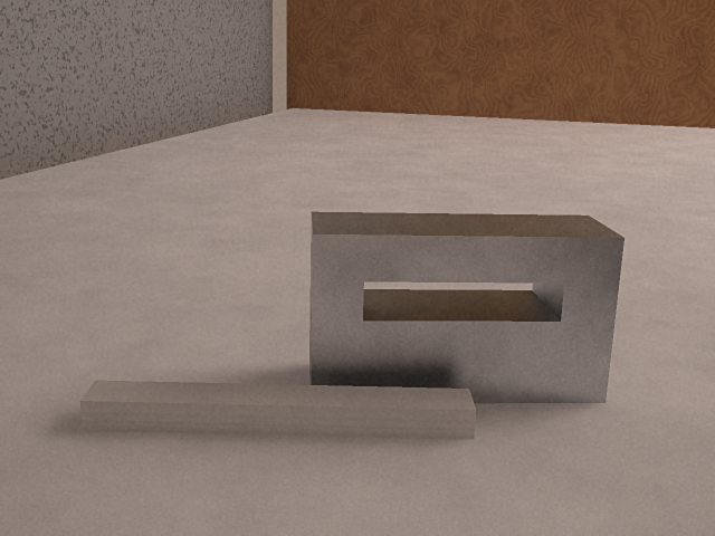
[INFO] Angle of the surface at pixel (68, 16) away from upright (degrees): 0
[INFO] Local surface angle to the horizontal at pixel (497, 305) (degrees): 0
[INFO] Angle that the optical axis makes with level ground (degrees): 15
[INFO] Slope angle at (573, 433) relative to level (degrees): 0
